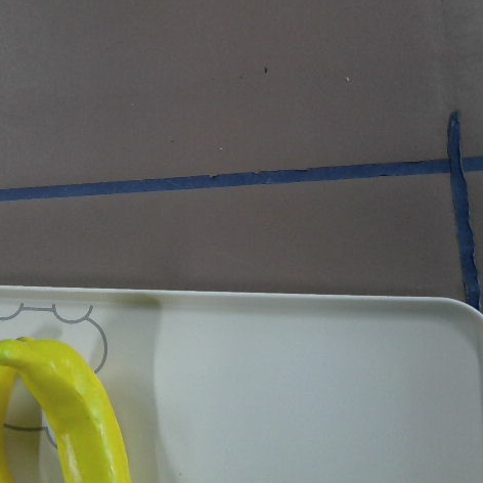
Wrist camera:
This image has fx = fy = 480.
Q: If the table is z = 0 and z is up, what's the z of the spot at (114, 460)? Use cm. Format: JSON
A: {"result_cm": 3.0}
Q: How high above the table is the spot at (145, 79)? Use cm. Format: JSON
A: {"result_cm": 0.0}
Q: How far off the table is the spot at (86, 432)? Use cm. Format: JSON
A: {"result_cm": 3.7}
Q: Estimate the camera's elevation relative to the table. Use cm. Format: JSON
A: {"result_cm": 32.7}
